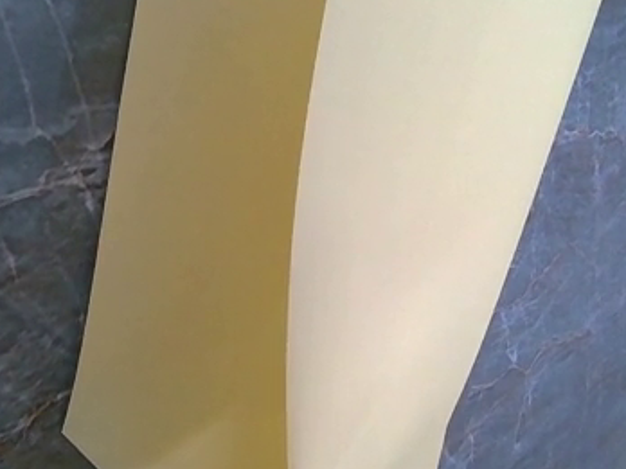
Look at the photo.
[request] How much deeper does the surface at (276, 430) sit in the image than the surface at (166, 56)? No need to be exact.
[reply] About 25 mm
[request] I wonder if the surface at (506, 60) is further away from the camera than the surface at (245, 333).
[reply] Yes
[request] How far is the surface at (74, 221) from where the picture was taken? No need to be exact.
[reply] About 90 mm
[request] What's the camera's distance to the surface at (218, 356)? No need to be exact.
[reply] About 108 mm
